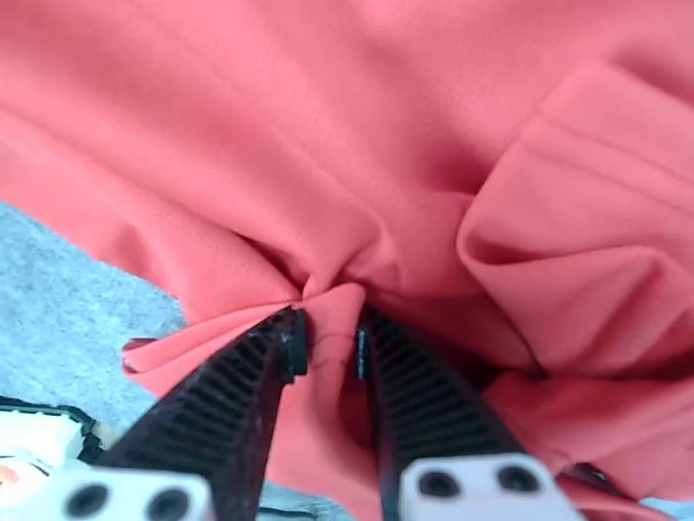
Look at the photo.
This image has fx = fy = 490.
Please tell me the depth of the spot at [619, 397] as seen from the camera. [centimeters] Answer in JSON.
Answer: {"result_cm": 11.8}
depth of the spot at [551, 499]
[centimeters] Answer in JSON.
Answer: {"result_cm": 7.2}
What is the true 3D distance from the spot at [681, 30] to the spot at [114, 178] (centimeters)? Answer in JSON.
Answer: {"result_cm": 12.7}
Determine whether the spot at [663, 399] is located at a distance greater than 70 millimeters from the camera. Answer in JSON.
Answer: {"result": true}
